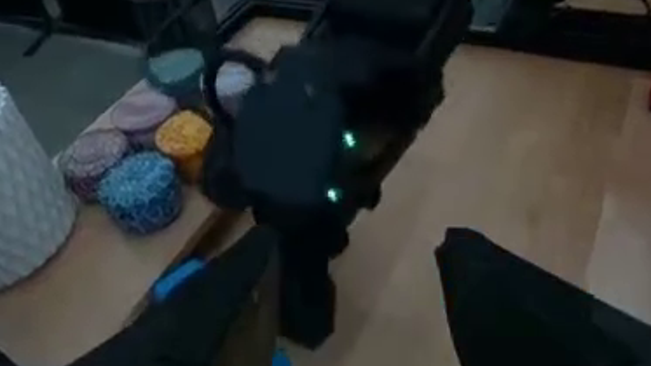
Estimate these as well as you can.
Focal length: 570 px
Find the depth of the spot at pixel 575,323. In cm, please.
about 7.0 cm
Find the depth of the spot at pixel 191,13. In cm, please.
about 56.7 cm
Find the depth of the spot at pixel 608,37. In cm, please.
about 58.6 cm
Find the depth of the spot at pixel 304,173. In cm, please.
about 27.4 cm
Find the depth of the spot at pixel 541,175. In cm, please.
about 49.7 cm
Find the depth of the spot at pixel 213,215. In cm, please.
about 46.1 cm
